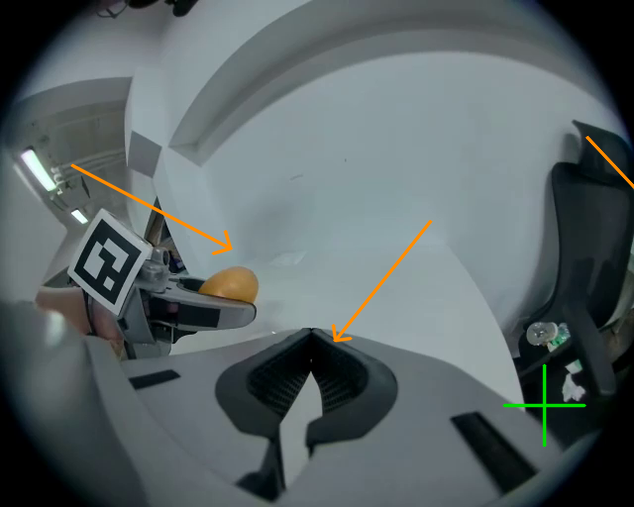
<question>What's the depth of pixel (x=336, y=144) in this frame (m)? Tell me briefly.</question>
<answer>Its depth is about 0.375 m.</answer>
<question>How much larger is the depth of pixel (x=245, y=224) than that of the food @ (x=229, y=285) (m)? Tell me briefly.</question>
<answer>Something like 0.518 m.</answer>
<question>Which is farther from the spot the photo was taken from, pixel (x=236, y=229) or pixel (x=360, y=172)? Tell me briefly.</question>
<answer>I think pixel (x=236, y=229).</answer>
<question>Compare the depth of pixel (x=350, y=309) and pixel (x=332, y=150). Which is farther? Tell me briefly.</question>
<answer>Pixel (x=332, y=150), by depth.</answer>
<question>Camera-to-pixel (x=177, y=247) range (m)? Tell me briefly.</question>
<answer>Estimated at 0.692 m.</answer>
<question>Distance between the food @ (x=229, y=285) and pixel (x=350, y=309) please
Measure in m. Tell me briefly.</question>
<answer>Straight line: 0.210 m.</answer>
